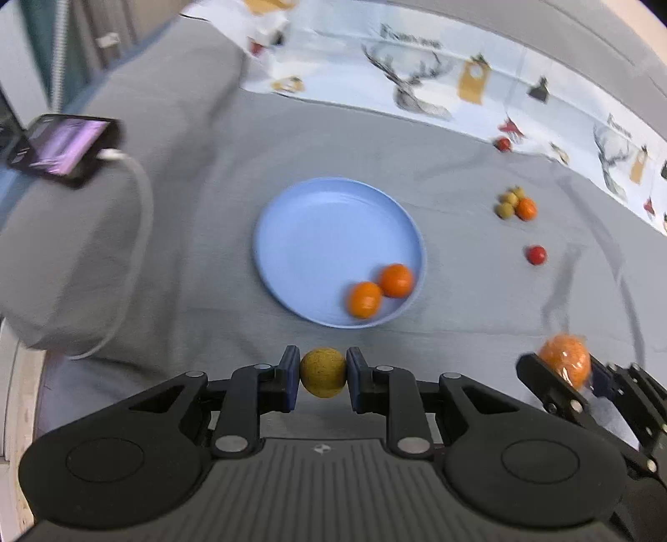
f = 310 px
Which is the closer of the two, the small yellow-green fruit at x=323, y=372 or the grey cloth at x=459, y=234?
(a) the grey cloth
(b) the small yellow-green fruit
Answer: (b) the small yellow-green fruit
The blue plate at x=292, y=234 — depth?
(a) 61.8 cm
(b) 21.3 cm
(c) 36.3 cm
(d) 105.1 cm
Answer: (c) 36.3 cm
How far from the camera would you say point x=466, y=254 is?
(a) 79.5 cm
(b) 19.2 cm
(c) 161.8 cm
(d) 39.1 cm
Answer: (d) 39.1 cm
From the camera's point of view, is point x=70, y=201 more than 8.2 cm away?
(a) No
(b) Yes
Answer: (b) Yes
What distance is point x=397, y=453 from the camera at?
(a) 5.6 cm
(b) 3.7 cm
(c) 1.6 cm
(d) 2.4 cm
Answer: (a) 5.6 cm
